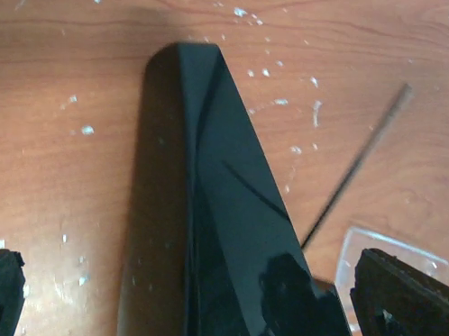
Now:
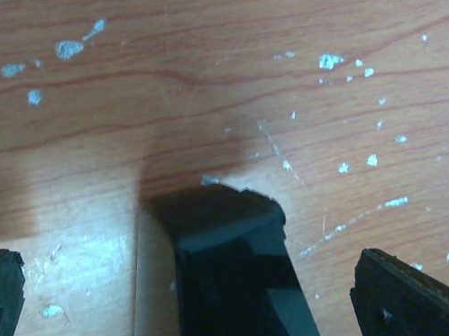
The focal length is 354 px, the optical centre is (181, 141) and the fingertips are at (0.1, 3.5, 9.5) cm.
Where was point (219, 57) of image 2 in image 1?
out of view
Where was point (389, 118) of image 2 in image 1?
[272, 50]
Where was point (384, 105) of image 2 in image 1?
[268, 42]
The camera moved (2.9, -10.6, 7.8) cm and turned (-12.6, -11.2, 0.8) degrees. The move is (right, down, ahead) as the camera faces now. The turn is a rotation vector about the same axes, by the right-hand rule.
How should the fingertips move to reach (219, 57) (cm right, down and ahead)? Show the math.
In image 1: out of view, so can't triangulate
Depth ≈ 10.7 cm
Right of the camera = (x - centre x) * depth / focal length = (219 - 181) * 10.7 / 354 = 1.1 cm
Down from the camera = (y - centre y) * depth / focal length = (57 - 141) * 10.7 / 354 = -2.5 cm
From the fingertips = (right, down, depth) - fingertips = (1.1, -2.5, 10.7) - (0.1, 3.5, 9.5) = (1.0, -6.0, 1.2) cm
Between the fingers? no
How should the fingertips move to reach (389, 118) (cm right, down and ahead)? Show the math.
In image 1: (272, 50)
Lens distortion: small
With the camera's turn undone = (272, 50) rotated by (12.6, 11.2, -0.8) degrees = (361, -53)
Parallax in y = -53 - 118 = -171 px
Pixels from centre = -53 - 141 = -194 px
Depth = (focal length * move down - pixels from centre * move ahead) / parallax = (354 * (-10.6) - (-194) * 7.8) / (-171) = (-3752.4 - (-1513.2)) / (-171) = -2239.2 / (-171) = 13.1 cm
Right of the camera = (x - centre x) * depth / focal length = (389 - 181) * 13.1 / 354 = 7.7 cm
Down from the camera = (y - centre y) * depth / focal length = (118 - 141) * 13.1 / 354 = -0.9 cm
From the fingertips = (right, down, depth) - fingertips = (7.7, -0.9, 13.1) - (0.1, 3.5, 9.5) = (7.6, -4.4, 3.6) cm
Between the fingers? no
